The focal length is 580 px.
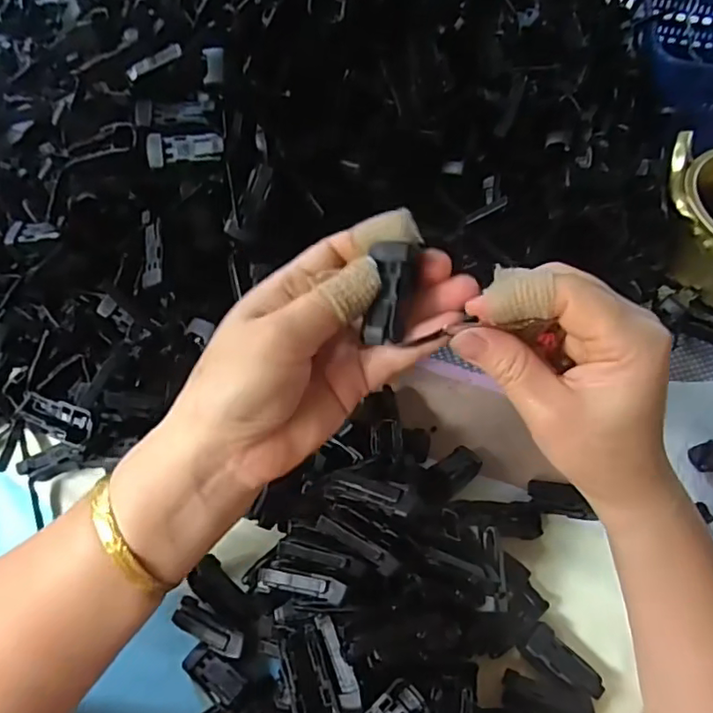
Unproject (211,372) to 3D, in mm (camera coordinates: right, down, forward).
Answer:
(-56, 7, 230)

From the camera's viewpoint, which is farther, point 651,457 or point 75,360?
point 75,360

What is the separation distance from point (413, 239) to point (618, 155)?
287 mm

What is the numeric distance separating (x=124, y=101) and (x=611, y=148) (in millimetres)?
349

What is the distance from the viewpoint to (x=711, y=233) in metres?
0.438

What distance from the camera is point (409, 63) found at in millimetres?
378

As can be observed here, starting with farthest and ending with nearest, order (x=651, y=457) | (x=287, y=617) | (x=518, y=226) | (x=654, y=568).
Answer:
(x=518, y=226) → (x=287, y=617) → (x=654, y=568) → (x=651, y=457)

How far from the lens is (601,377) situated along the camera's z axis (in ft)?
0.714

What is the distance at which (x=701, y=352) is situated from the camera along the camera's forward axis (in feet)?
1.447

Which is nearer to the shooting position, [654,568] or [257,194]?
[654,568]

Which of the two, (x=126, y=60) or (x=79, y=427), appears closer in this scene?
(x=79, y=427)

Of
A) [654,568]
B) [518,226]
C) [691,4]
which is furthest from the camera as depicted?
[691,4]

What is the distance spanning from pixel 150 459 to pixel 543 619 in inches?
9.22

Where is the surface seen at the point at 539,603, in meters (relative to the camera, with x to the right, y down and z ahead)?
(0.107, 0.144, 0.317)

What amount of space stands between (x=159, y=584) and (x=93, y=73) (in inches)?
11.66

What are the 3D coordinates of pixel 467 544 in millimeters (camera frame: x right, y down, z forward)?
(58, 98, 288)

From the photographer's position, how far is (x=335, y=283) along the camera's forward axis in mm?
238

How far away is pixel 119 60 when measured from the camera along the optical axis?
36.7 centimetres

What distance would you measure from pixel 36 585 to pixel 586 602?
28.5 cm

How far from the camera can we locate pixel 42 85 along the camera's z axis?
38.1 cm

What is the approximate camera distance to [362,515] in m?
0.279

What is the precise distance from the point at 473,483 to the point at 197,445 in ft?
0.669

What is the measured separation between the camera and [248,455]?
229 mm
